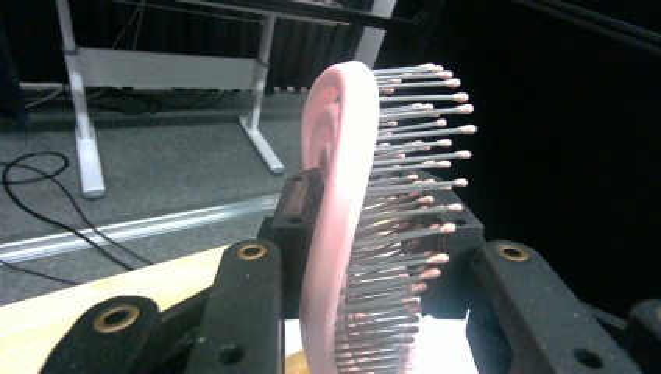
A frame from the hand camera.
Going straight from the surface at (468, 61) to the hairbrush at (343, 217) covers 47.5 inches.
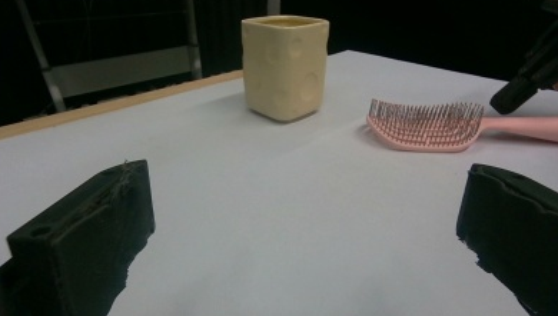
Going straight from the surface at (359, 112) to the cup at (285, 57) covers 5.4 inches.
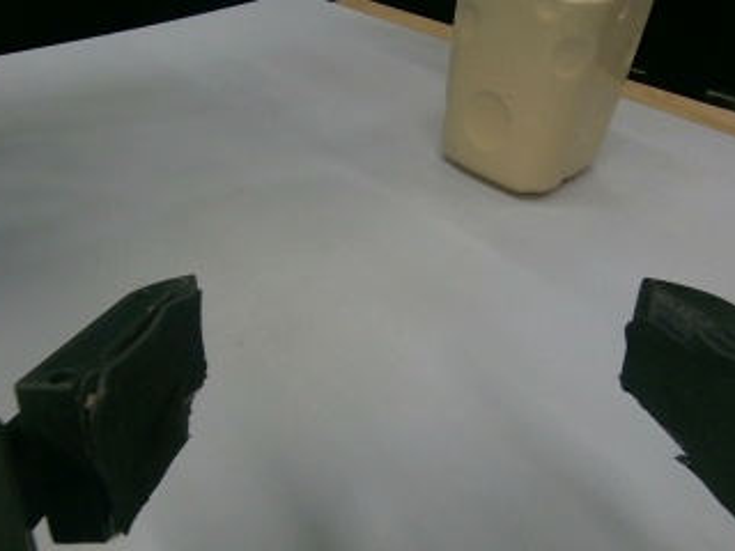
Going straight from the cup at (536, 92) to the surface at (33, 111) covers 14.4 inches.
